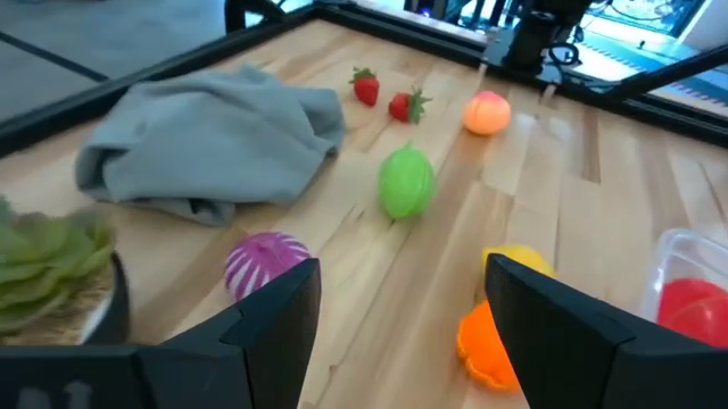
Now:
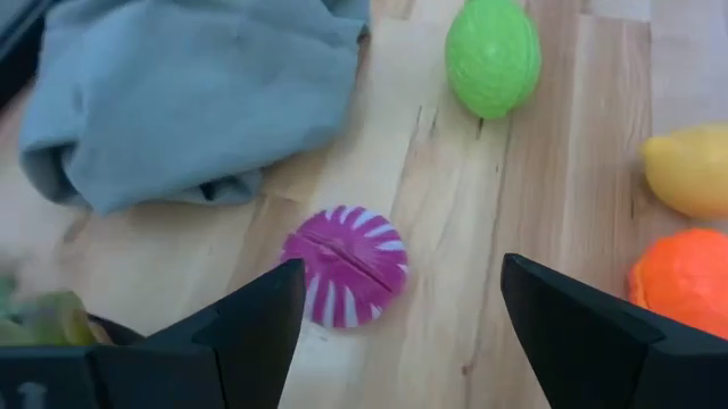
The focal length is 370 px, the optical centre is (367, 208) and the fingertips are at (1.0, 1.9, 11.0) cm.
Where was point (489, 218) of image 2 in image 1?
[379, 278]
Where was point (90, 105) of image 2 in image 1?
[149, 133]
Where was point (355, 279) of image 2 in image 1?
[275, 268]
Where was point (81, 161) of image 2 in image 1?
[124, 161]
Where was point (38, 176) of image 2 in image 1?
[83, 167]
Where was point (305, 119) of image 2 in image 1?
[277, 182]
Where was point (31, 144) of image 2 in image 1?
[96, 145]
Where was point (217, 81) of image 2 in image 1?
[230, 146]
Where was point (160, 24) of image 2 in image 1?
[208, 107]
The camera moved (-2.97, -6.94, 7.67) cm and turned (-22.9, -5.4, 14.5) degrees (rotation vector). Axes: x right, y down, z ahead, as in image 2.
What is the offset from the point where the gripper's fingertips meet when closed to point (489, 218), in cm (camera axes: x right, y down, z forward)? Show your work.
In image 1: (379, 278)
Lens distortion: small
Corrected for the turn = (379, 278) rotated by (22.9, 5.4, -14.5) degrees = (413, 120)
Shift in y = 120 - 218 = -98 px
Pixels from centre = 120 - 208 = -88 px
Depth = (focal length × move down - pixels from centre × move ahead) / shift = (370 × (-6.94) - (-88) × 7.67) / (-98) = (-2567.8 - (-674.96)) / (-98) = -1892.84 / (-98) = 19.3 cm
Right of the camera = (x - centre x) × depth / focal length = (489 - 367) × 19.3 / 370 = 6.4 cm
Down from the camera = (y - centre y) × depth / focal length = (218 - 208) × 19.3 / 370 = 0.5 cm
From the fingertips = (right, down, depth) - fingertips = (6.4, 0.5, 19.3) - (1.0, 1.9, 11.0) = (5.4, -1.4, 8.3) cm
Between the fingers? no
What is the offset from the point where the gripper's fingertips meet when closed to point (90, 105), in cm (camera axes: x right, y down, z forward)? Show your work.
In image 1: (149, 133)
Lens distortion: small
Corrected for the turn = (149, 133) rotated by (22.9, 5.4, -14.5) degrees = (135, 30)
Shift in y = 30 - 105 = -75 px
Pixels from centre = 30 - 208 = -178 px
Depth = (focal length × move down - pixels from centre × move ahead) / shift = (370 × (-6.94) - (-178) × 7.67) / (-75) = (-2567.8 - (-1365.26)) / (-75) = -1202.54 / (-75) = 16.0 cm
Right of the camera ≈ -12.2 cm
Down from the camera ≈ -4.5 cm
From the fingertips = (right, down, depth) - fingertips = (-12.2, -4.5, 16.0) - (1.0, 1.9, 11.0) = (-13.2, -6.4, 5.0) cm
Between the fingers? no
